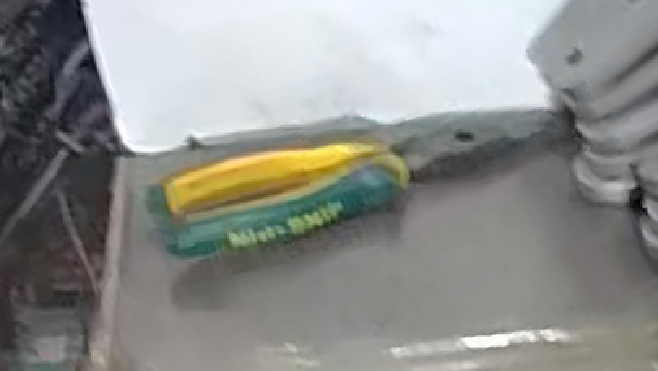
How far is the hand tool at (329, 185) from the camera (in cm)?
57.0
